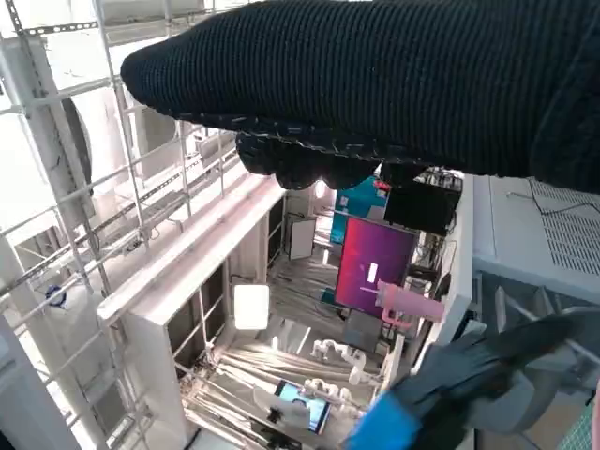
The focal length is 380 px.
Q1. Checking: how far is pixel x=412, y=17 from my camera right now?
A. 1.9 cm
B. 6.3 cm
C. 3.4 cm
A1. B. 6.3 cm

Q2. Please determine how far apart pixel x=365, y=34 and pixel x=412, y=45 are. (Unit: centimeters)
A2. 0.9 cm

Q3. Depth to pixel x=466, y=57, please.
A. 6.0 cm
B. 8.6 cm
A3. A. 6.0 cm

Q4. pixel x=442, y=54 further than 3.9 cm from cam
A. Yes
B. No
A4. A. Yes

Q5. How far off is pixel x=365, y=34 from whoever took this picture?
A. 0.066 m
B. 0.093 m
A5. A. 0.066 m

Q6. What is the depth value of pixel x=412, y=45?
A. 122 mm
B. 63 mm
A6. B. 63 mm

